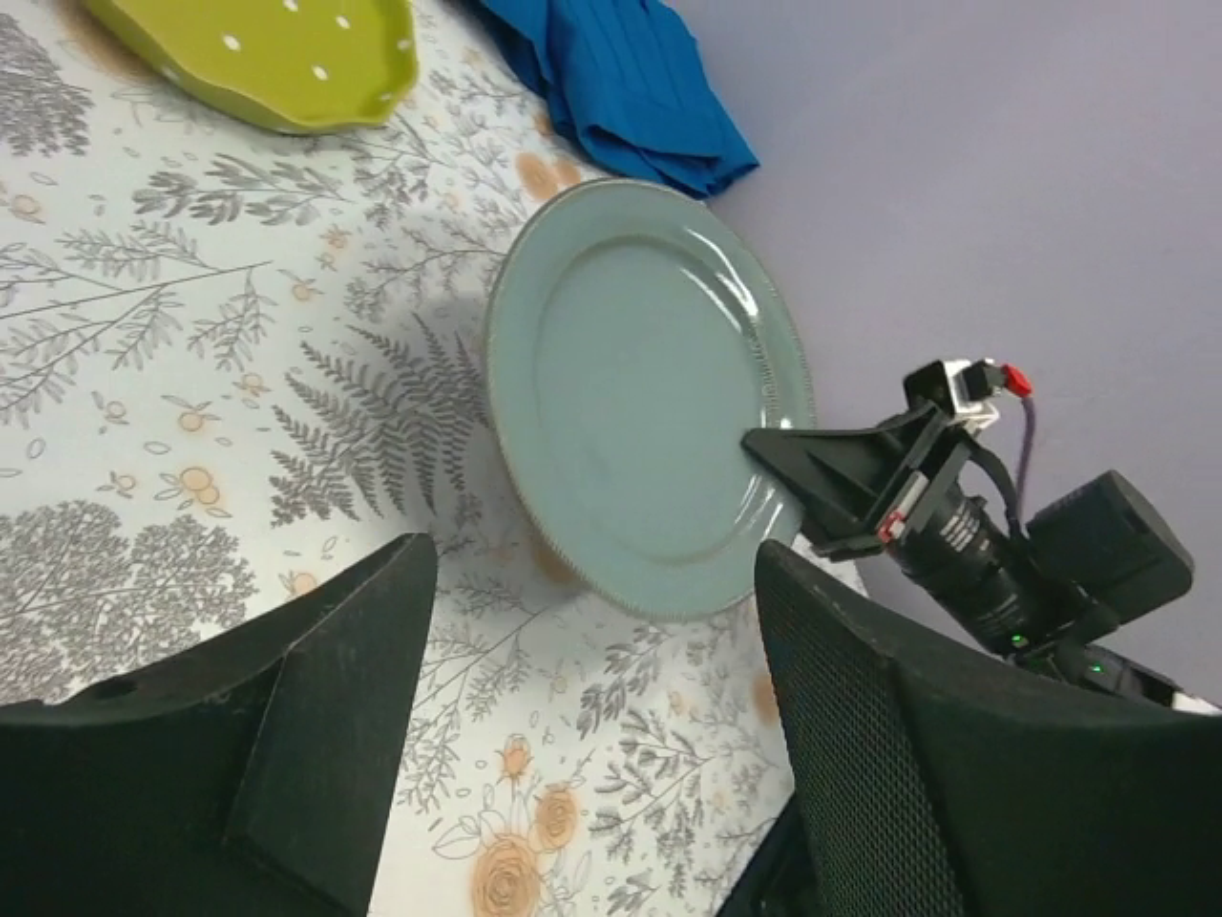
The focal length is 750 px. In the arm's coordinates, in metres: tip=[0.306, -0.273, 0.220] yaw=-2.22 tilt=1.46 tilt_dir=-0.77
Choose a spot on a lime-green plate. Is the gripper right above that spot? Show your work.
Lime-green plate: at (281, 65)
Spot straight below the gripper: (188, 705)
Gap right in the picture ≈ -0.047 m, after correcting for the viewing angle (in raw pixels, the point is right of the landing spot)
Gap up in the picture ≈ 0.301 m
Picture right, in the arm's axes = (cos(yaw), sin(yaw)) = (cos(-2.22), sin(-2.22)) = (-0.605, -0.797)
Picture up, in the arm's axes = (-sin(yaw), cos(yaw)) = (0.797, -0.605)
Move = gap right × picture right + gap up × picture up = -0.047 × (-0.605, -0.797) + 0.301 × (0.797, -0.605) = (0.268, -0.145) m
Goal = tip + move = (0.306, -0.273) + (0.268, -0.145) = (0.574, -0.418) m
Length of the move = √(0.268² + (-0.145)²) = 0.305 m
Lined up (within 0.02 m)? 0.305 ≥ 0.02, so no
